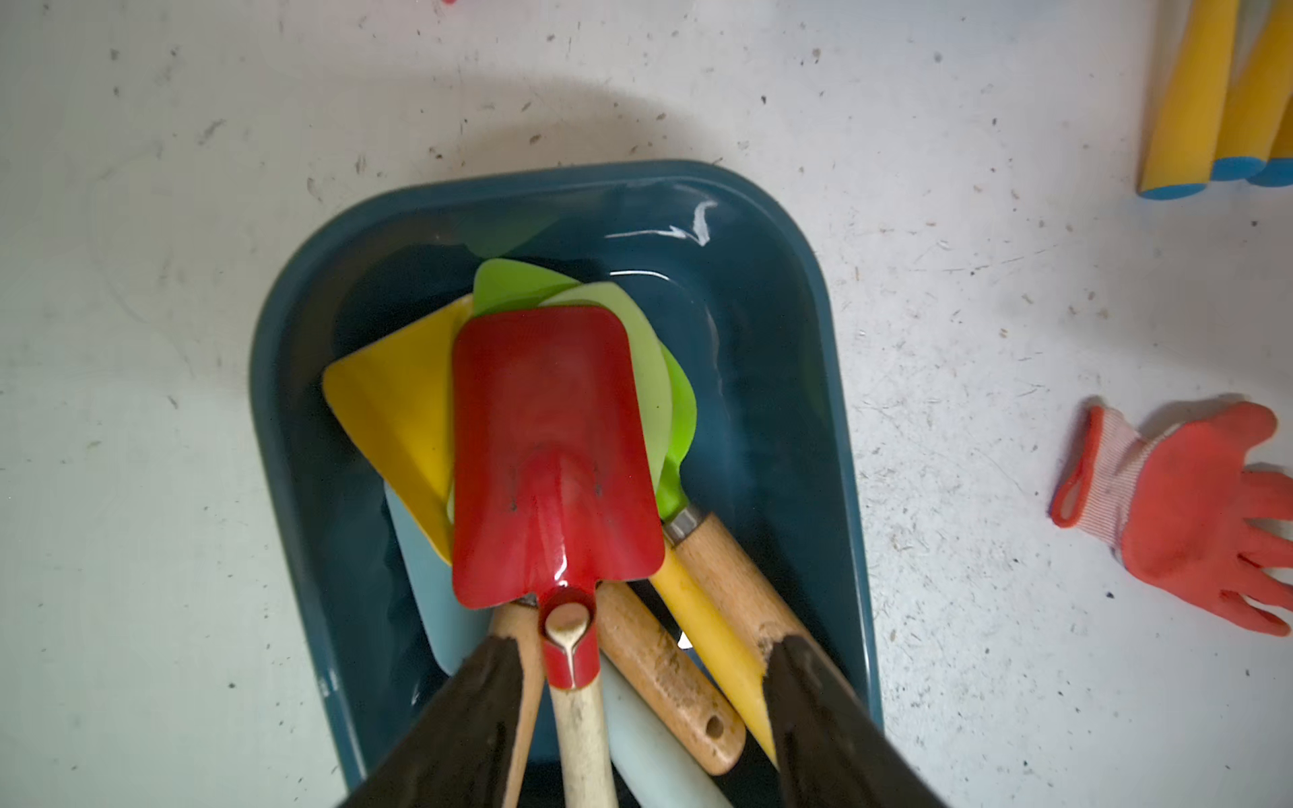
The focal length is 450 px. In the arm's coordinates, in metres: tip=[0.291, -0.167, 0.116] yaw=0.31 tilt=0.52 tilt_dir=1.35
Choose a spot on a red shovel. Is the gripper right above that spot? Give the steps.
Red shovel: pixel (554, 520)
Spot straight below the gripper: (600, 563)
Gap right in the picture ≈ -0.015 m
Gap up in the picture ≈ 0.013 m
Picture right, in the arm's axes = (cos(yaw), sin(yaw)) = (cos(0.31), sin(0.31)) = (0.952, 0.305)
Picture up, in the arm's axes = (-sin(yaw), cos(yaw)) = (-0.305, 0.952)
Move = gap right × picture right + gap up × picture up = -0.015 × (0.952, 0.305) + 0.013 × (-0.305, 0.952) = (-0.018, 0.008) m
Target = tip + move = (0.291, -0.167) + (-0.018, 0.008) = (0.273, -0.159) m
Distance to move = √((-0.018)² + 0.008²) = 0.01970 m
Lined up (within 0.02 m)? 0.01970 < 0.02, so yes
